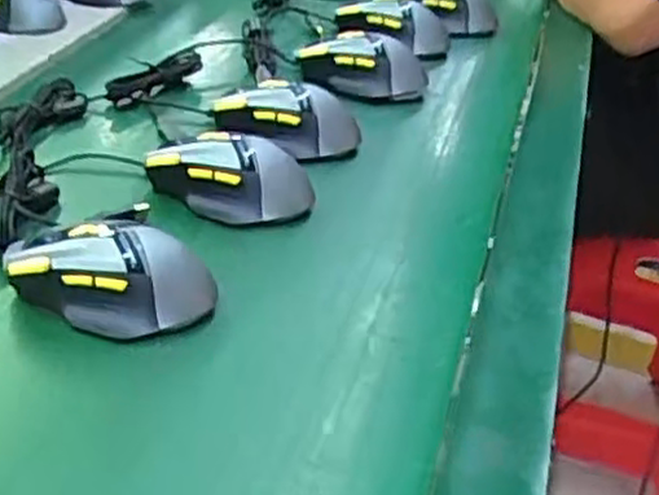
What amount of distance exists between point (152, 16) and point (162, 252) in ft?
1.574

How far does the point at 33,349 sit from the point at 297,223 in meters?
0.199

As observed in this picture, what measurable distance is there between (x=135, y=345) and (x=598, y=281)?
817 mm

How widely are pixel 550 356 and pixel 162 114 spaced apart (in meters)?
0.355

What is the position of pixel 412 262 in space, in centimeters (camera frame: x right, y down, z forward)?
(5.2, 1.0, 55.2)

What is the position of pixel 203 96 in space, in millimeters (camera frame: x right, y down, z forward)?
(-106, -127, 725)

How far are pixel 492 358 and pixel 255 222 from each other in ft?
0.584

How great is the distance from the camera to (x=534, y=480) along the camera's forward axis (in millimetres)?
412

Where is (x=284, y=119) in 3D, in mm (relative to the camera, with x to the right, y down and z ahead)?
(-34, -95, 646)

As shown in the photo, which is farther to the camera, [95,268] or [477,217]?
[477,217]

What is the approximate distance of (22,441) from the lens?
1.525 ft

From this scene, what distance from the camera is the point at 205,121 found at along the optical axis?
2.191ft

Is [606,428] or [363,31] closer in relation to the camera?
[363,31]

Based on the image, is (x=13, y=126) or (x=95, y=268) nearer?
(x=95, y=268)

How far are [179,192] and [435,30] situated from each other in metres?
0.426

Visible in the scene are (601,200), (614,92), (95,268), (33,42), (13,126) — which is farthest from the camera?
(601,200)

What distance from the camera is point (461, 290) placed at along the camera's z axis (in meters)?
0.544

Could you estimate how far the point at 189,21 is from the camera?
2.973ft

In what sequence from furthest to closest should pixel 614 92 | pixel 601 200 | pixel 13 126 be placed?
pixel 601 200 → pixel 614 92 → pixel 13 126

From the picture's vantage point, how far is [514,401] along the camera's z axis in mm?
458

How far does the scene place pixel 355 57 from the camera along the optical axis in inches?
29.55

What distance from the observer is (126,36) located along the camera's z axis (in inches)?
32.32

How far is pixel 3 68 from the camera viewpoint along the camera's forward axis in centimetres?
71.0
